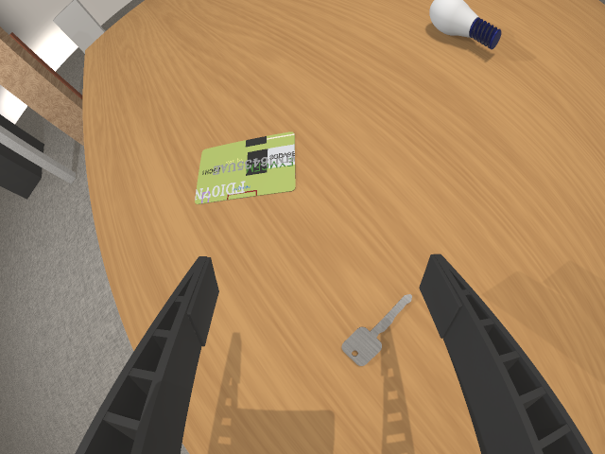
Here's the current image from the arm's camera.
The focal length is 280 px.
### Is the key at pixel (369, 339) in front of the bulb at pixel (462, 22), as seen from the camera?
Yes

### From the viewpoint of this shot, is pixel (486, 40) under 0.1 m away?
No

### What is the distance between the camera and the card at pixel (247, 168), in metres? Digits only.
0.216

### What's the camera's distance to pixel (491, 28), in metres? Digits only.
0.174

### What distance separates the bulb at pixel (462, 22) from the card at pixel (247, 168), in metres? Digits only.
0.251

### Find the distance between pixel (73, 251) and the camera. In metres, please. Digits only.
1.092

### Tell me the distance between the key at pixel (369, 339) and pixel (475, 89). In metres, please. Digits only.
0.226

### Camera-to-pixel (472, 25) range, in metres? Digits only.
0.183

